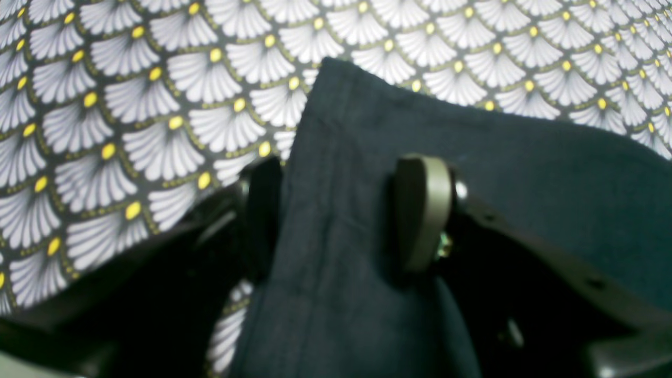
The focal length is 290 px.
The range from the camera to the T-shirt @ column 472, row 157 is 13.5 cm.
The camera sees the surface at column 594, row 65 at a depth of 16.4 cm.
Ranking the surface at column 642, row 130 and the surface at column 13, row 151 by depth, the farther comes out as the surface at column 642, row 130.
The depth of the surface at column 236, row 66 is 13.5 cm.
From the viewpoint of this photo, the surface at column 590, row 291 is 5.2 cm away.
